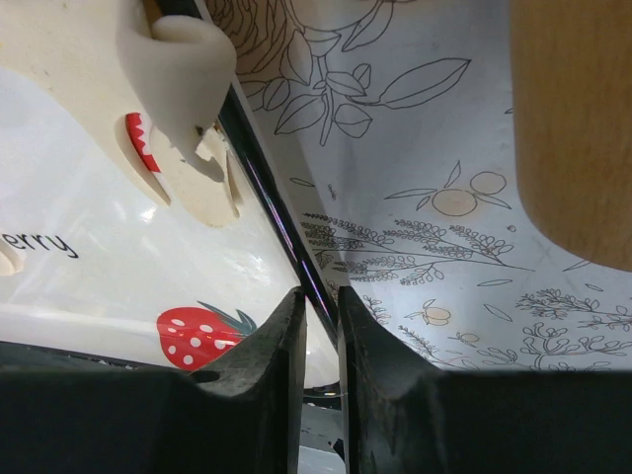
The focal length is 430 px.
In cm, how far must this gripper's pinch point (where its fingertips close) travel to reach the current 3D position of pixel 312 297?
0.5

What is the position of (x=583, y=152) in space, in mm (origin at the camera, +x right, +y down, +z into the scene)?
(34, -11, 53)

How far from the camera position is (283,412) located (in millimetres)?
80

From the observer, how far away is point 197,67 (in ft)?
0.252

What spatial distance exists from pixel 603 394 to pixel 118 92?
0.112 metres

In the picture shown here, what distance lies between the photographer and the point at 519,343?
16.2 cm

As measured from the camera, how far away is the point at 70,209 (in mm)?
168

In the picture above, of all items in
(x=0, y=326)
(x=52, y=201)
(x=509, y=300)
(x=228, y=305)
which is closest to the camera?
(x=509, y=300)

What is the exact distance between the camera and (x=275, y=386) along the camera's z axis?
0.070m

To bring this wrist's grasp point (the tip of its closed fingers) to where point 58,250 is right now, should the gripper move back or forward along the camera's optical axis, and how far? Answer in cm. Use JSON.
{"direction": "forward", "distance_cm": 5.0}

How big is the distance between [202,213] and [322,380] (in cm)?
12.6

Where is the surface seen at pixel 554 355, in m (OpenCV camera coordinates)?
(0.093, 0.046, 0.163)

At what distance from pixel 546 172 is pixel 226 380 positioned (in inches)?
2.33

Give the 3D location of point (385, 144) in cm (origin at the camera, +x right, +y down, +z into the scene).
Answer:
(1.7, -2.3, 10.6)

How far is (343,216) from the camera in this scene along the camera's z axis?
13.1cm

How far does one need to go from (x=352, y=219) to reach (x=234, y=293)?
78mm

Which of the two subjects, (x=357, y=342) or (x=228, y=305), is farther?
(x=228, y=305)

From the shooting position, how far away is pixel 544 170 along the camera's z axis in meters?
0.062

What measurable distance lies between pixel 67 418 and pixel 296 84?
0.084 m

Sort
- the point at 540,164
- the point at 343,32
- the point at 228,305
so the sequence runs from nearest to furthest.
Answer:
the point at 540,164, the point at 343,32, the point at 228,305

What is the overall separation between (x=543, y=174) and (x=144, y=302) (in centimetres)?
20.2

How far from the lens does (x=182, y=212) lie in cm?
14.9

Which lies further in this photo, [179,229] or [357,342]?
[179,229]

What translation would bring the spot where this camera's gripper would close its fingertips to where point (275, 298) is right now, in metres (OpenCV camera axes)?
(-0.019, 0.006, 0.031)

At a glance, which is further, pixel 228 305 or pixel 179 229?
pixel 228 305

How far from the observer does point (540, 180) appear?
6.4cm

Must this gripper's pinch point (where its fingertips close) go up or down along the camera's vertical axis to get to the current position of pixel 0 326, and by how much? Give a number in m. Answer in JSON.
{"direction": "down", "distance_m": 0.049}
